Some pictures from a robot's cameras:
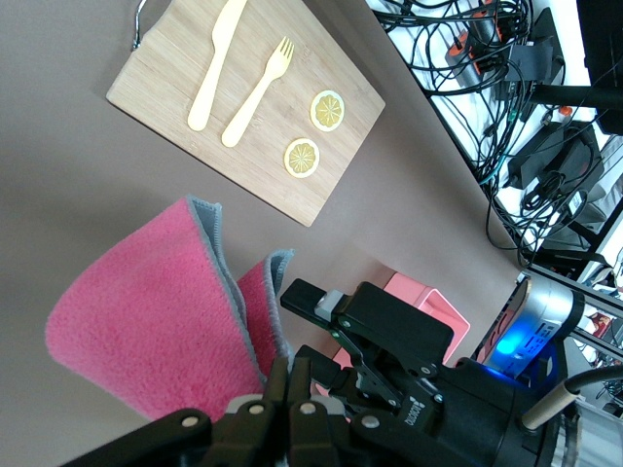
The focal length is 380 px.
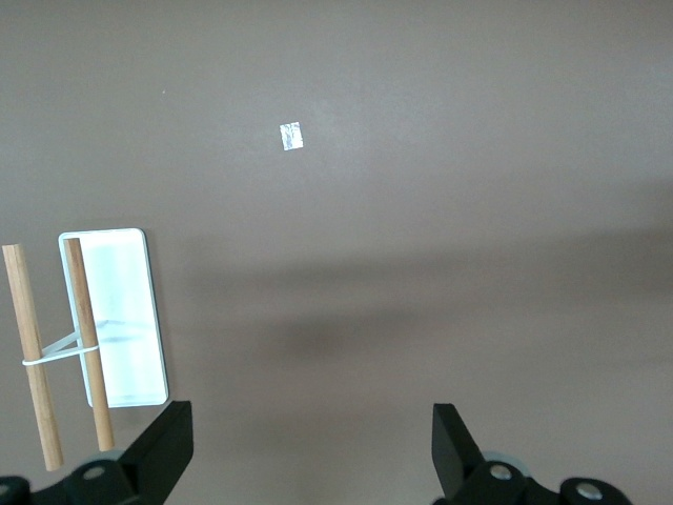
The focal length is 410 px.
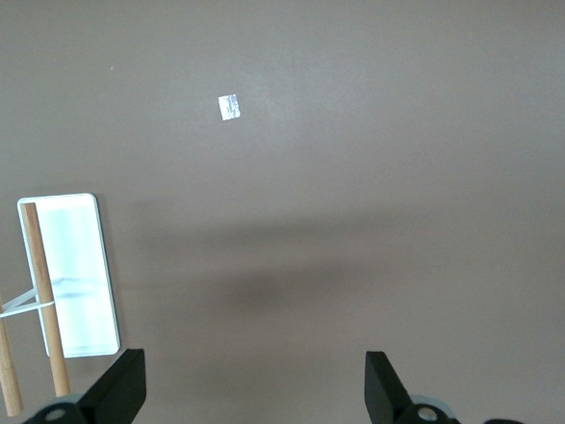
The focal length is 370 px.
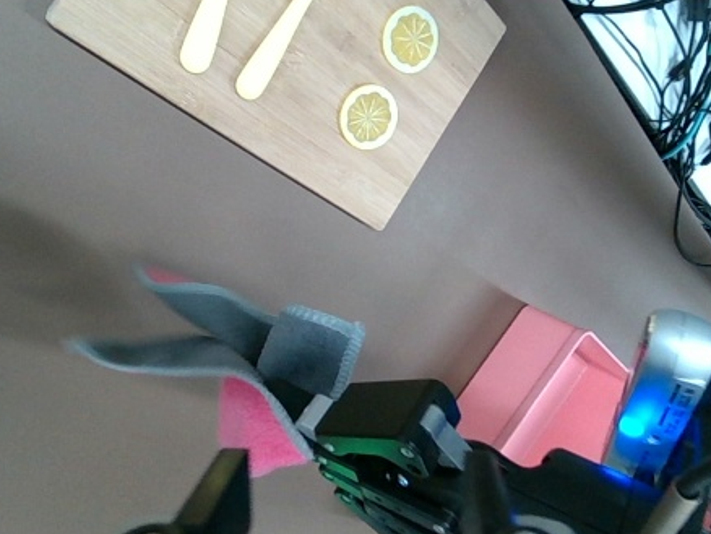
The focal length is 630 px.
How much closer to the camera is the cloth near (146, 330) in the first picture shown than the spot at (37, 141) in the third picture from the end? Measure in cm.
31.0 cm
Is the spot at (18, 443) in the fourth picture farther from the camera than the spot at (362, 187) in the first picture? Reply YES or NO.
NO
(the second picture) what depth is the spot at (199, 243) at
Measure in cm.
51.5 cm
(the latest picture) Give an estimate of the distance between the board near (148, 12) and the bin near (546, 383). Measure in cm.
55.3 cm
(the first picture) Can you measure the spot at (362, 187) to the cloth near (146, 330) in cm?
51.7 cm
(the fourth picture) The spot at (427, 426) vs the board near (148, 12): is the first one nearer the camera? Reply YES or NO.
YES
